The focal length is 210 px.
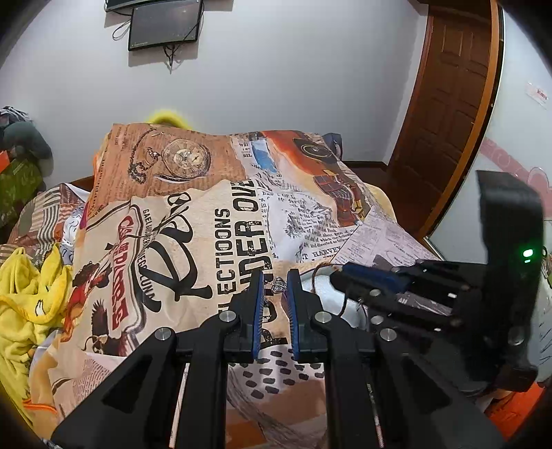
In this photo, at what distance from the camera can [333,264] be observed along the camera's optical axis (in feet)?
0.822

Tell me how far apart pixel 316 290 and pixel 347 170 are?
490 mm

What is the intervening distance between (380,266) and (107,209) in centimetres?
52.9

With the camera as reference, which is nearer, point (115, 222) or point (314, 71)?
point (115, 222)

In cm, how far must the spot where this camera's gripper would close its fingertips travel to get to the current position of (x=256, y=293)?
3.8

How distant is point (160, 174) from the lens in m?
0.408

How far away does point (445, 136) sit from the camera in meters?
1.262

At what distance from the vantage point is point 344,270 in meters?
0.162

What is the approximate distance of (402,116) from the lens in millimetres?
1632

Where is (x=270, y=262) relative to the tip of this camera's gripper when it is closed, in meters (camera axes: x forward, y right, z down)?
(0.130, -0.008, 0.015)

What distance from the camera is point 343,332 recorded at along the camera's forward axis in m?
0.067

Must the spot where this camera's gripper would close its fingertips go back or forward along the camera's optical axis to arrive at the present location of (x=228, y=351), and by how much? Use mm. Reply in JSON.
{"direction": "back", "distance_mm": 67}

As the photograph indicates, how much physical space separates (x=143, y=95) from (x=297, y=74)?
98.0cm

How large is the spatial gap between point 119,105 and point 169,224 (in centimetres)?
118.4

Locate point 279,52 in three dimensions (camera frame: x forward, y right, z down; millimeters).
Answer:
(1013, 18, -1060)

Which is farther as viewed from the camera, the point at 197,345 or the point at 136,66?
the point at 136,66

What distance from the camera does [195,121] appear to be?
1.138m

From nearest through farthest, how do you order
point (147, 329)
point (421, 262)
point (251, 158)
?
point (421, 262)
point (147, 329)
point (251, 158)

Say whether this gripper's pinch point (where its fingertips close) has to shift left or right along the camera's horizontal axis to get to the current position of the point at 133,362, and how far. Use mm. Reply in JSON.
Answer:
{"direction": "left", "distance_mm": 47}

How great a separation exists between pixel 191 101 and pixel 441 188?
6.574ft

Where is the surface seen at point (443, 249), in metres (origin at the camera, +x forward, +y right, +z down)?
(1.007, 1.032, 0.165)

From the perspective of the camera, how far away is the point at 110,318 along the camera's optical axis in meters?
0.173

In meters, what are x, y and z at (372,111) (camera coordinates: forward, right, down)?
(1.561, 0.850, -0.986)

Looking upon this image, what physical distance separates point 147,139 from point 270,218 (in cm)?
40.0

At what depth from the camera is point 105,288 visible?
0.697 feet

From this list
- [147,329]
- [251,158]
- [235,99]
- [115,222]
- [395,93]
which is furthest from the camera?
[395,93]
